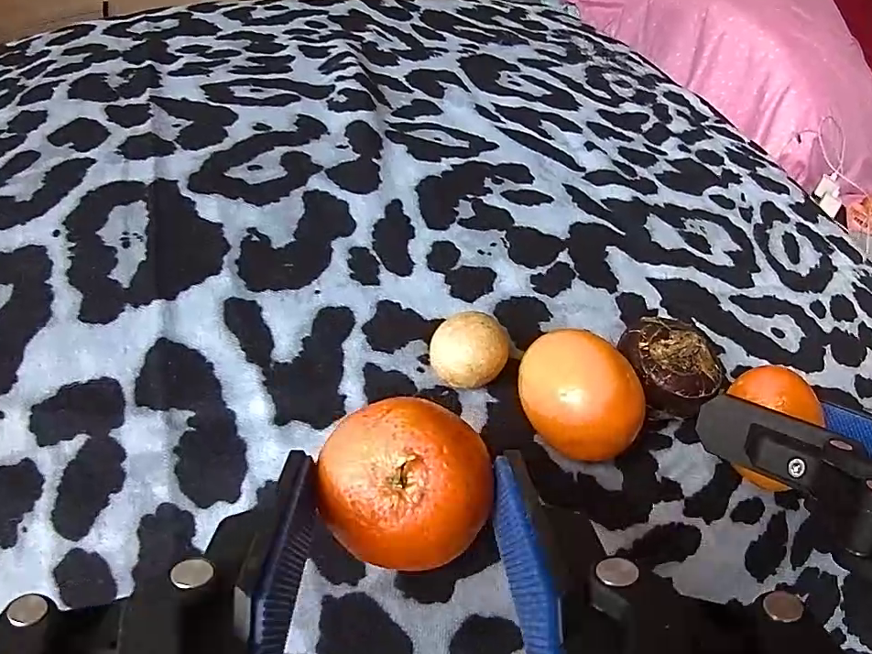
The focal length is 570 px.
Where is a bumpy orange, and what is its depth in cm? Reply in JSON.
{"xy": [403, 468], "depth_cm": 11.3}
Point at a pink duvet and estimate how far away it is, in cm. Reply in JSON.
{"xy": [713, 1], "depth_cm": 96.0}
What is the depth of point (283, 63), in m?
0.326
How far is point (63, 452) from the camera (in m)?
0.150
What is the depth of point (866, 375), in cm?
22.3
